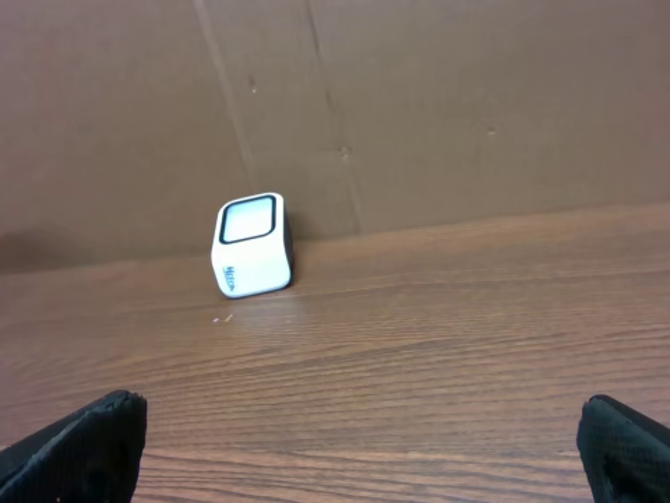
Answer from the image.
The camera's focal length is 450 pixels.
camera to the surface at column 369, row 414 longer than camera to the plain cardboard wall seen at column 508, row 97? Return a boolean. false
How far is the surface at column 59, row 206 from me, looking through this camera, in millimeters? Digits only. 797
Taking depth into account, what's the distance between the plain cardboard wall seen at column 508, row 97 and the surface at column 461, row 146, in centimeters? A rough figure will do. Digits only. 8
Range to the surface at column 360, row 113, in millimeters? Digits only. 580
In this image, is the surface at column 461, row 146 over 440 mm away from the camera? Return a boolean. true
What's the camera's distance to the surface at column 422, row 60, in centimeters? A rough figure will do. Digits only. 53
